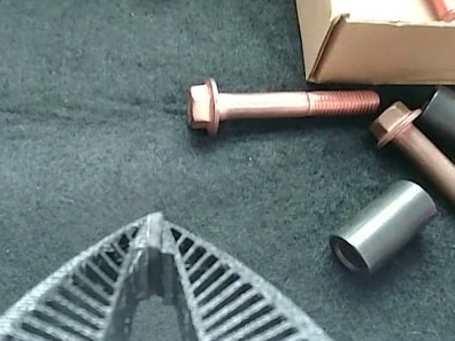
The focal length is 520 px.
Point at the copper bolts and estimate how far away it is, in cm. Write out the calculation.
Position in the image: (284, 103)
Opposite edges: (187, 106), (378, 106)
Apparent span = 378 - 187 = 191 px
Real span ~ 7.2 cm
Depth = focal length * real span / apparent span = 520 * 7.2 / 191 = 19.6 cm
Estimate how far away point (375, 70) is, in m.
0.19
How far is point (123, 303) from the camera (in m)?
0.10
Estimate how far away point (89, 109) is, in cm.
19.0
